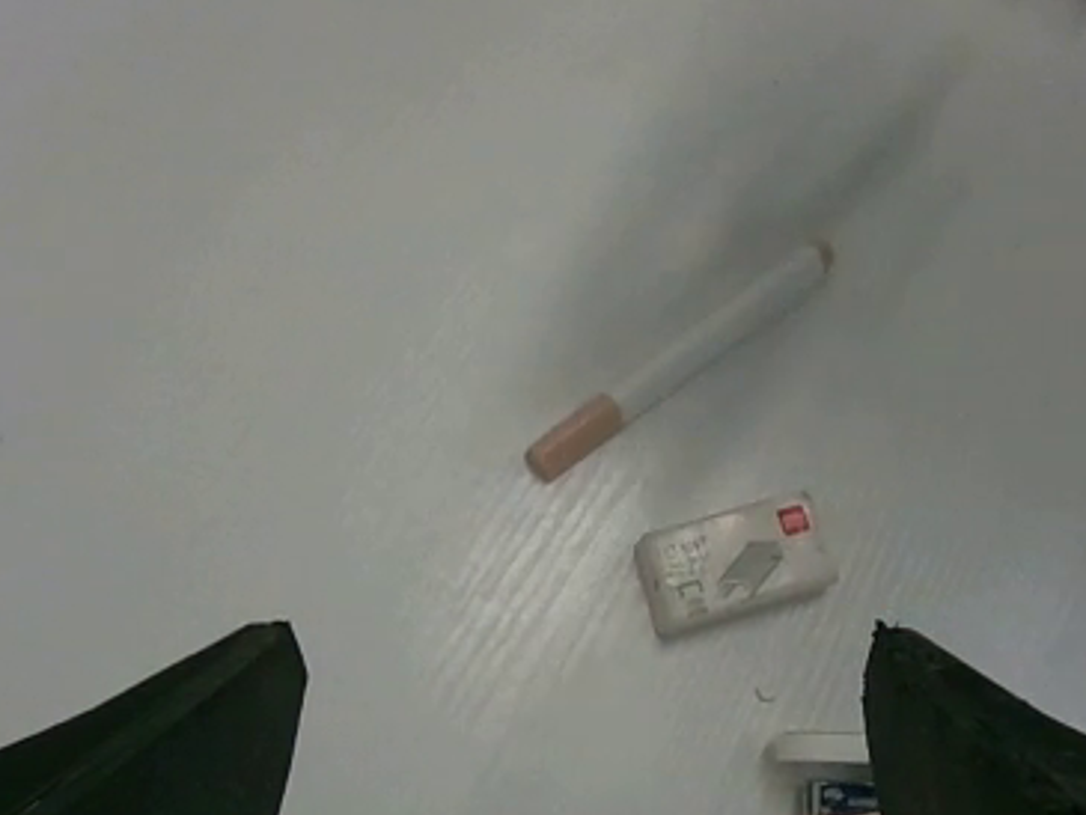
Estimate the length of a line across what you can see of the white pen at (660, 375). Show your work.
Actual size ≈ 12.5 cm
Endpoints: (530, 469), (833, 252)
Apparent size = sqrt((833 - 530)^2 + (469 - 252)^2) = 373 px
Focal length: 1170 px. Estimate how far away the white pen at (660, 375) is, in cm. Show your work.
Depth = focal length * actual size / apparent size = 1170 * 12.5 / 373 = 39.2 cm
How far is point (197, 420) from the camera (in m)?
0.351
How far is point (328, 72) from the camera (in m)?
0.384
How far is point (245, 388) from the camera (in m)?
0.355
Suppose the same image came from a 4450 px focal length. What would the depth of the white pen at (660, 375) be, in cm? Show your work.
Depth = focal length * actual size / apparent size = 4450 * 12.5 / 373 = 149.1 cm
